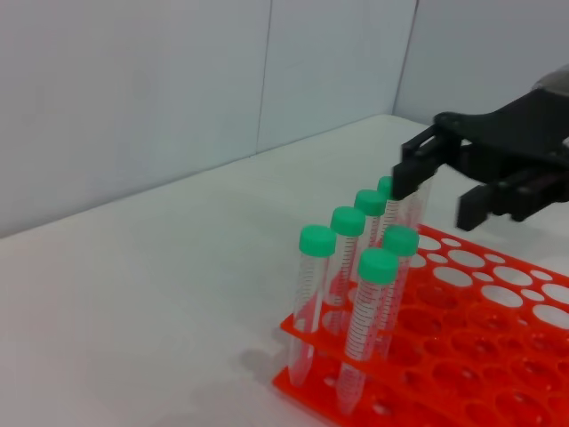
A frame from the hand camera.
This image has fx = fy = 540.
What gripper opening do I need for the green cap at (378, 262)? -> 0.8 in
